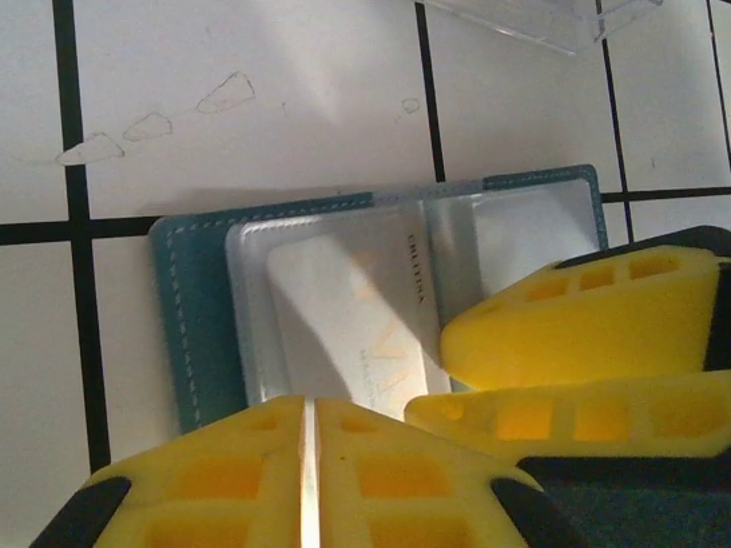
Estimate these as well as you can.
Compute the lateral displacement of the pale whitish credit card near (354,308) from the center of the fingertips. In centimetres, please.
Right by 1.1 centimetres.
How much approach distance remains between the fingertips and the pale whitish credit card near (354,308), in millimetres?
Approx. 34 millimetres.
